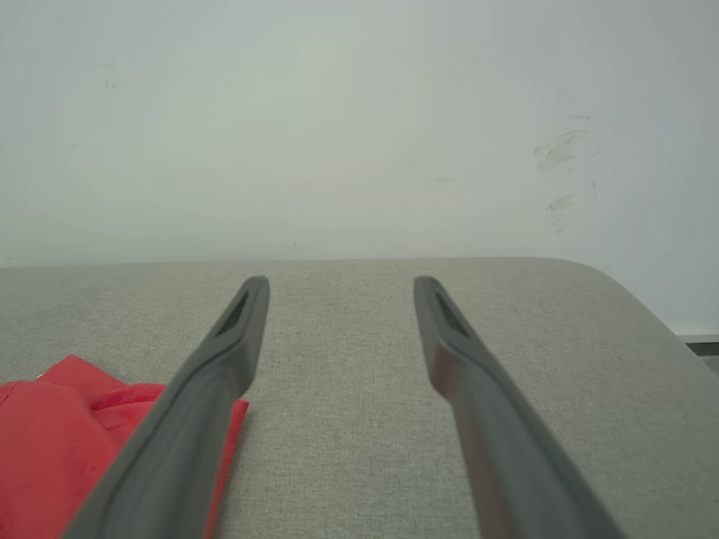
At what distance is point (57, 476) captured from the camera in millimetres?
209

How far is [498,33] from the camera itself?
1.757ft

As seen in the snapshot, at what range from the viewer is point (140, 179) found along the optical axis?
2.114 ft

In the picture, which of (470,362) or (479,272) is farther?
(479,272)

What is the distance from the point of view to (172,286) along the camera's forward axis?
0.474 m

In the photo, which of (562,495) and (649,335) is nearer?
(562,495)

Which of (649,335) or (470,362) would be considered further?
(649,335)

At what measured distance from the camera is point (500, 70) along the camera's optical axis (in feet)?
1.832

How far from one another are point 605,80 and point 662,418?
50.1cm

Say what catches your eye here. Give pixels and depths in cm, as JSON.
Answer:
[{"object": "garment", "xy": [31, 457], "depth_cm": 21.7}]

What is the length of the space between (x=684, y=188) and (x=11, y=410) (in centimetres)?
93.3

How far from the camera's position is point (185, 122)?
59.6 cm

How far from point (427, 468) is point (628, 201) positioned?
2.059 ft

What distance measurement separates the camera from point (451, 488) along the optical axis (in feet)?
0.823

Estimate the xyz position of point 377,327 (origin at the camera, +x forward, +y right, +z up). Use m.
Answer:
(0.388, 0.019, -0.060)

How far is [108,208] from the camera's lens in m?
0.673

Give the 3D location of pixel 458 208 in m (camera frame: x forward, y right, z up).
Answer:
(0.661, 0.176, 0.109)

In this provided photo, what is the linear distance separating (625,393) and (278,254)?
56.5 centimetres
